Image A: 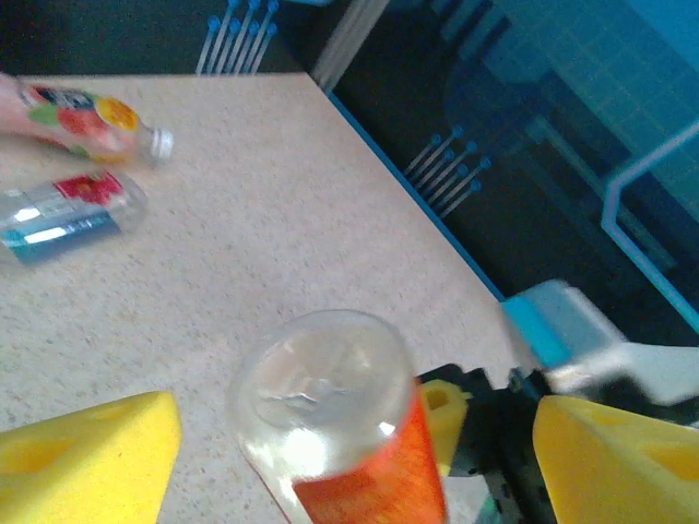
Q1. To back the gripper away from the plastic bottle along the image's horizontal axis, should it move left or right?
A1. right

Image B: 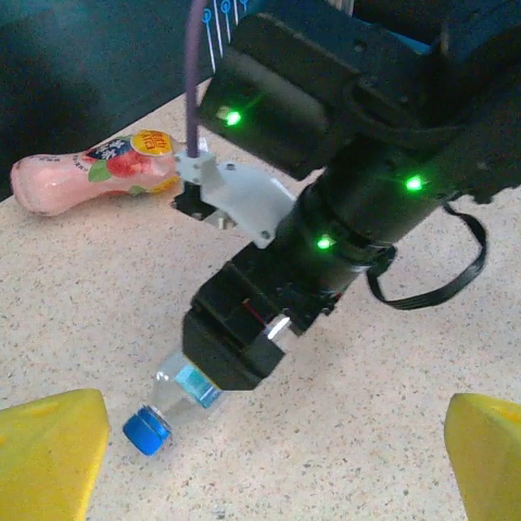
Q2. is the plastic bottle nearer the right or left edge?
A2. left

